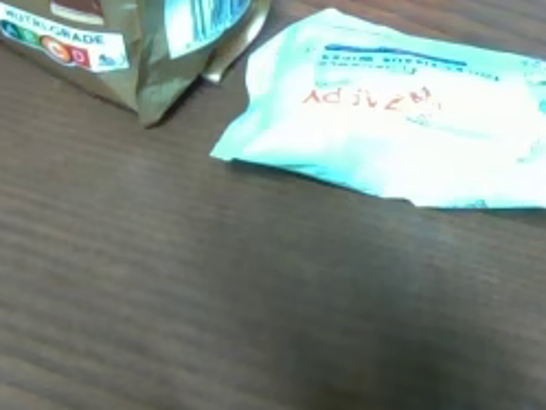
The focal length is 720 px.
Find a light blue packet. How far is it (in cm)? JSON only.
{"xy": [439, 123], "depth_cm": 23.4}
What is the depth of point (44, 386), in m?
0.199
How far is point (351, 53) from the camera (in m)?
0.244
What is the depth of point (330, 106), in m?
0.234
